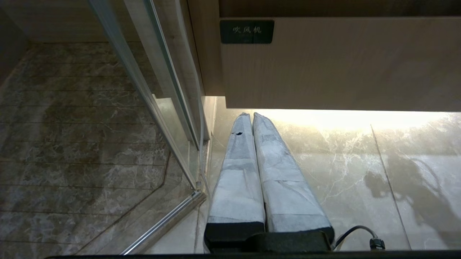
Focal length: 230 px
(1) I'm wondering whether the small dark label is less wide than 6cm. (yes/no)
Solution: Yes.
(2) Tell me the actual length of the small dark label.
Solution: About 10.1cm.
